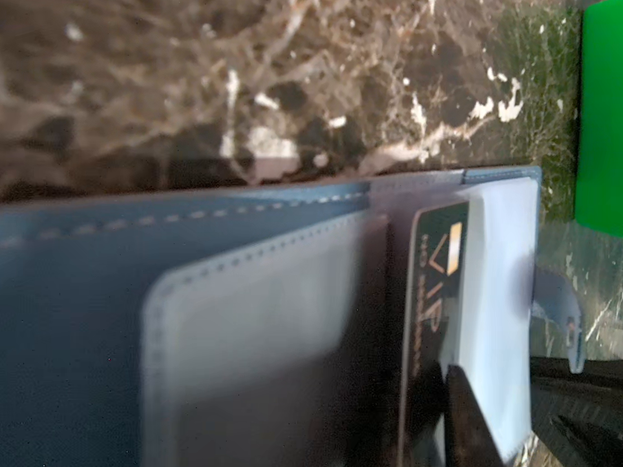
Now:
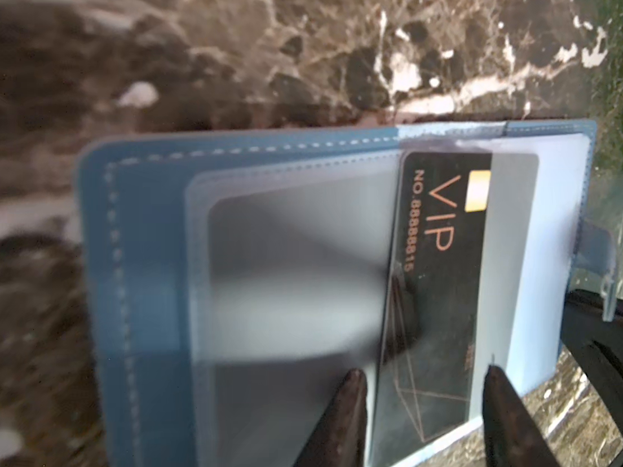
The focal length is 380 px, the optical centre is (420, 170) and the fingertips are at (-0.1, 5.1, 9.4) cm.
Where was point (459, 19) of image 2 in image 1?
[351, 77]
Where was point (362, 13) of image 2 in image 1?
[194, 74]
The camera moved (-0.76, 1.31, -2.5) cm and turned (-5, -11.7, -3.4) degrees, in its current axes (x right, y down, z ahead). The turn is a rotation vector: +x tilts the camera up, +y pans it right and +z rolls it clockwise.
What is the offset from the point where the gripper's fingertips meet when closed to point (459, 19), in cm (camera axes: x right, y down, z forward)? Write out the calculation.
Same point in image 1: (351, 77)
Lens distortion: small
Corrected for the turn = (351, 77) rotated by (5, 11.7, 3.4) degrees = (435, 41)
Disparity in x = 435 − 459 = -24 px
Pixels from centre = 435 − 420 = 15 px
Depth = (focal length × move right − pixels from centre × move ahead) / disparity = (380 × (-0.76) − 15 × (-2.5)) / (-24) = (-288.8 − (-37.5)) / (-24) = -251.3 / (-24) = 10.5 cm
Right of the camera ≈ 1.1 cm
Down from the camera ≈ -3.9 cm
Offset = (right, down, depth) − fingertips = (1.1, -3.9, 10.5) − (-0.1, 5.1, 9.4) = (1.2, -9.0, 1.1) cm
If I closed now, would that point be between the fingertips? no
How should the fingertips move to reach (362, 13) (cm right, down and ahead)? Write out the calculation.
Same point in image 1: (194, 74)
Lens distortion: small
Corrected for the turn = (194, 74) rotated by (5, 11.7, 3.4) degrees = (291, 38)
Disparity in x = 291 − 362 = -71 px
Pixels from centre = 291 − 420 = -129 px
Depth = (focal length × move right − pixels from centre × move ahead) / disparity = (380 × (-0.76) − (-129) × (-2.5)) / (-71) = (-288.8 − 322.5) / (-71) = -611.3 / (-71) = 8.6 cm
Right of the camera ≈ -1.3 cm
Down from the camera ≈ -3.3 cm
Offset = (right, down, depth) − fingertips = (-1.3, -3.3, 8.6) − (-0.1, 5.1, 9.4) = (-1.2, -8.4, -0.8) cm
If I closed now, would that point be between the fingertips? no
